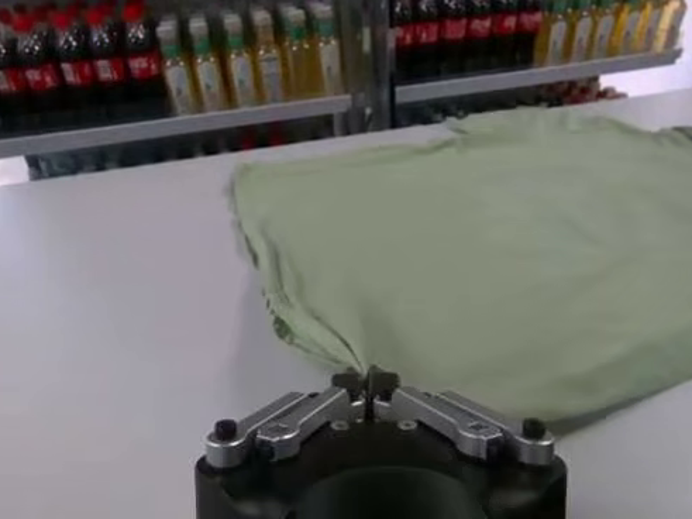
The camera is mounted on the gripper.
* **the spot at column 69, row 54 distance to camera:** 989 millimeters
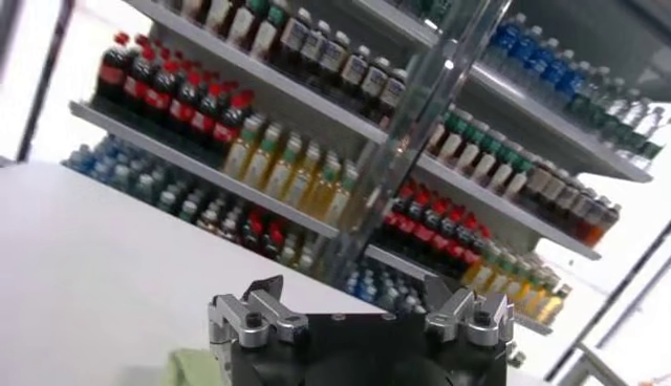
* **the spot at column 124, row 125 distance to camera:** 1024 millimeters
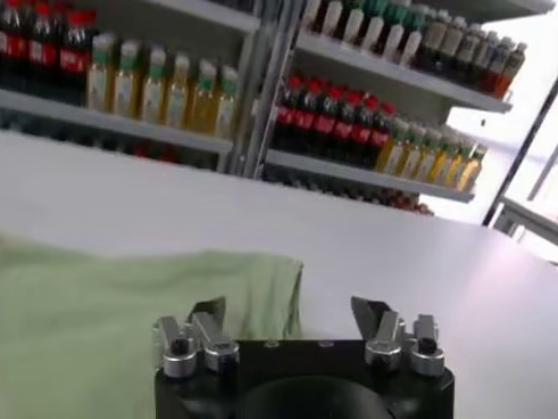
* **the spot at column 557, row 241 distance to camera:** 1160 millimeters
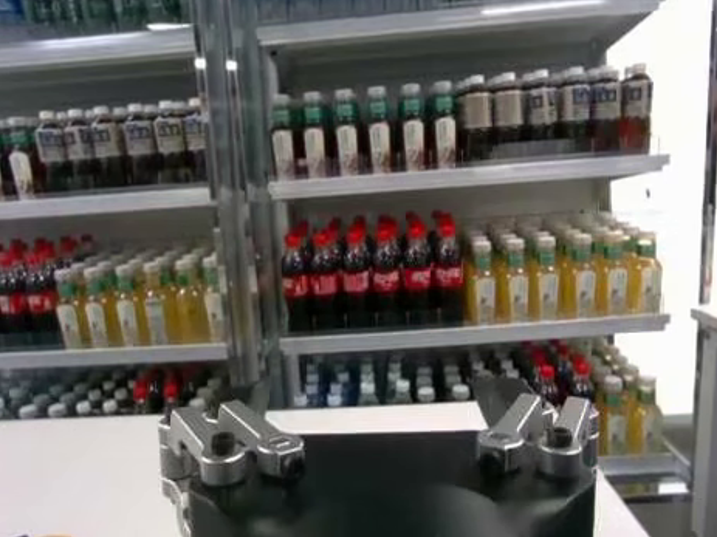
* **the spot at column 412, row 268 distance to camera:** 1159 millimeters
